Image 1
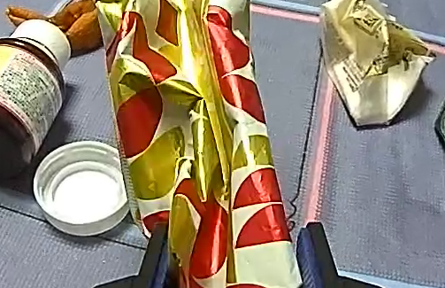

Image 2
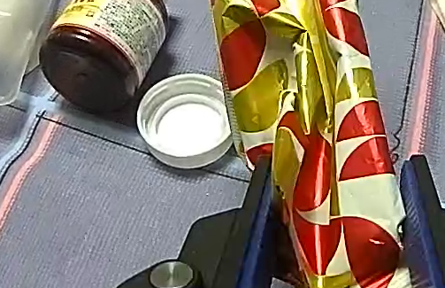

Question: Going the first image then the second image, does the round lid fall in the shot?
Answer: no

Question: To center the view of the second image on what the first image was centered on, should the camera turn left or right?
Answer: right

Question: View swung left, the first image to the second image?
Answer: yes

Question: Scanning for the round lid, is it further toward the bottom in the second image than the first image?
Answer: no

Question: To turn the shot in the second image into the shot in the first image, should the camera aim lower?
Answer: no

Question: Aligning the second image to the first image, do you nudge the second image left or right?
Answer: left

